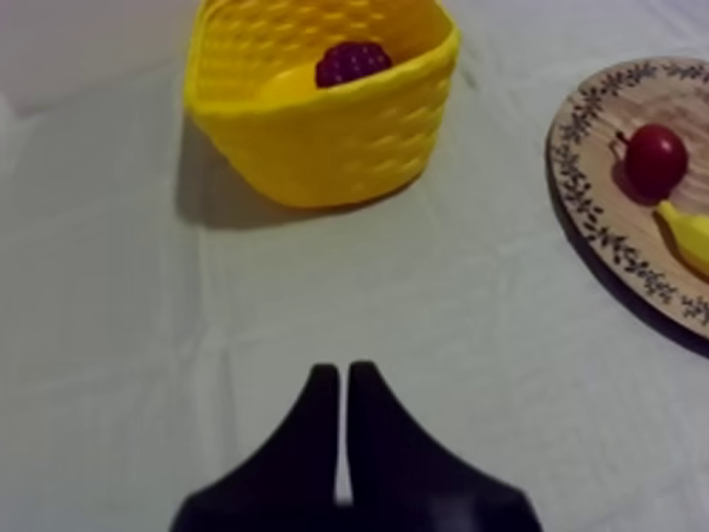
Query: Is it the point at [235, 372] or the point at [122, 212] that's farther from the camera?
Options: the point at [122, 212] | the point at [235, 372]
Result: the point at [122, 212]
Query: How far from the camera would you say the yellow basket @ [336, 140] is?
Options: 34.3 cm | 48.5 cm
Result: 34.3 cm
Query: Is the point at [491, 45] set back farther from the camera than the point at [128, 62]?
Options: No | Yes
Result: No
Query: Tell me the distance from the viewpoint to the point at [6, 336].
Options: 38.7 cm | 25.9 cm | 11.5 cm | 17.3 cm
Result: 38.7 cm
